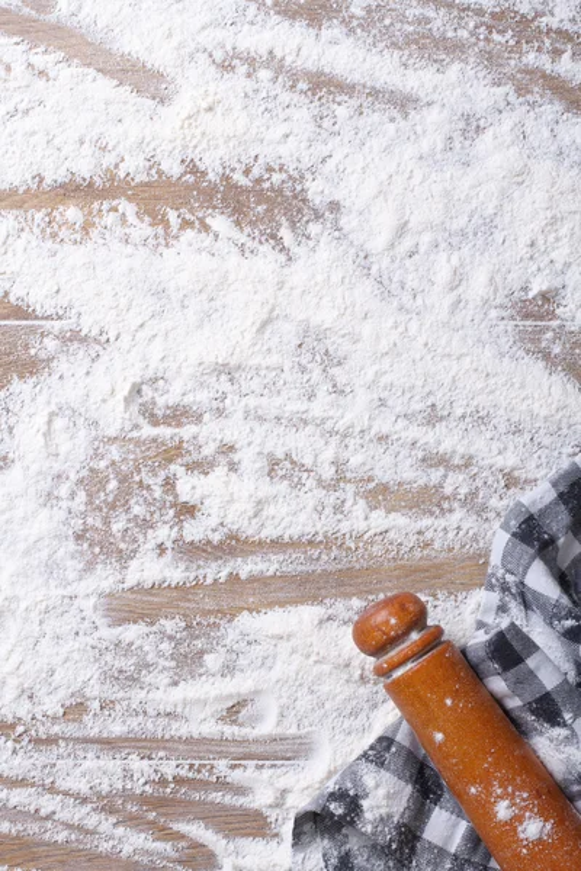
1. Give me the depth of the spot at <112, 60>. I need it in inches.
26.3 inches
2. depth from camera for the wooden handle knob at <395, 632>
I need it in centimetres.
56.8 centimetres
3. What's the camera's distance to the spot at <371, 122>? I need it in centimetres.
66.0 centimetres
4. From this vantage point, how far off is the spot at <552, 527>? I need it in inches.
23.7 inches
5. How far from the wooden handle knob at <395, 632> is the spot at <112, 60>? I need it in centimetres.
35.7 centimetres
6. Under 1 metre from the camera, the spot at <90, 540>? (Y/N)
Y
